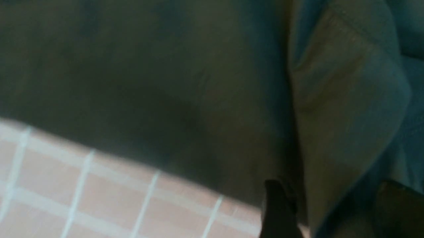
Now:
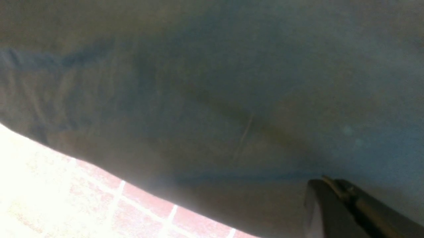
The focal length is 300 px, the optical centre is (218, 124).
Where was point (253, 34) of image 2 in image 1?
out of view
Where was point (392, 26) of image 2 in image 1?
out of view
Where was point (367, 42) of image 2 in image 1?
out of view
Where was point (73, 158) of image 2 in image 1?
[24, 129]
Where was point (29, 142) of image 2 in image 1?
out of view
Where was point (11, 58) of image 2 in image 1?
out of view
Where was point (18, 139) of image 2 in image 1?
out of view
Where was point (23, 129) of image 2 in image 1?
out of view
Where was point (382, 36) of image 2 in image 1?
out of view
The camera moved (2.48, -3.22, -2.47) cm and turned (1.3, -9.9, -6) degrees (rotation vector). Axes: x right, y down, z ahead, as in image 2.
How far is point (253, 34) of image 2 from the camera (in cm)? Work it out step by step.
In image 1: out of view, so can't triangulate
Estimated depth ~ 19.5 cm
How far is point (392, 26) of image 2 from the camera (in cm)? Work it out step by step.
In image 1: out of view, so can't triangulate
Estimated depth ~ 17.4 cm
